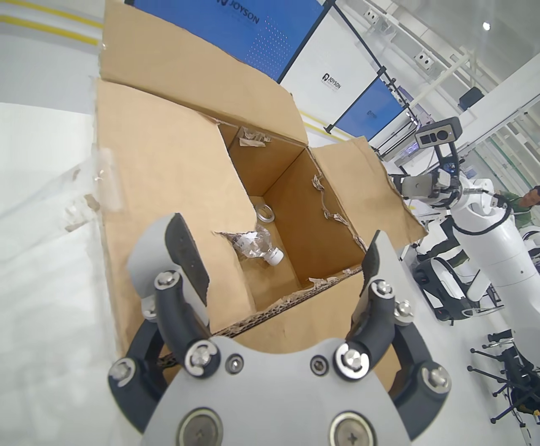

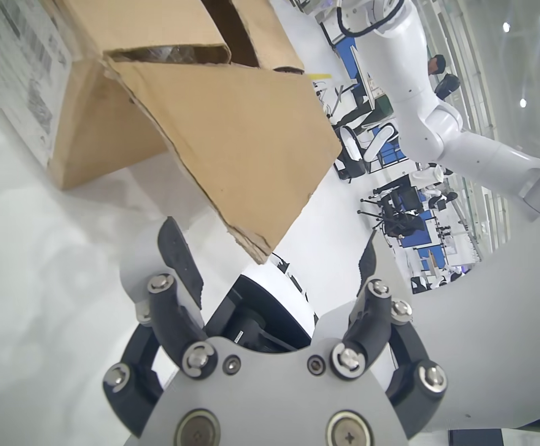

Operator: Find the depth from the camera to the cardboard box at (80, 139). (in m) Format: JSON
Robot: {"answer_m": 0.14}
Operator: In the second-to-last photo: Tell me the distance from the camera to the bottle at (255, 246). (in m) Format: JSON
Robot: {"answer_m": 0.34}
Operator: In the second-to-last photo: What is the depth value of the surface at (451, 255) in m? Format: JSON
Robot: {"answer_m": 2.74}
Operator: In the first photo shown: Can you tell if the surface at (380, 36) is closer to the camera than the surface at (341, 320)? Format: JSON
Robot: {"answer": false}
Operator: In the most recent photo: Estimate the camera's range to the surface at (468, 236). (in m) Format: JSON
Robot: {"answer_m": 4.42}
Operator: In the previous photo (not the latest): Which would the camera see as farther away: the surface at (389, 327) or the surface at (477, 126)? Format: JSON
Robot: {"answer": "surface at (477, 126)"}
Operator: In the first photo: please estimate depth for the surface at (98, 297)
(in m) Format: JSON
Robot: {"answer_m": 0.22}
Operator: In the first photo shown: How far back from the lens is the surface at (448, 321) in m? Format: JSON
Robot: {"answer_m": 2.30}
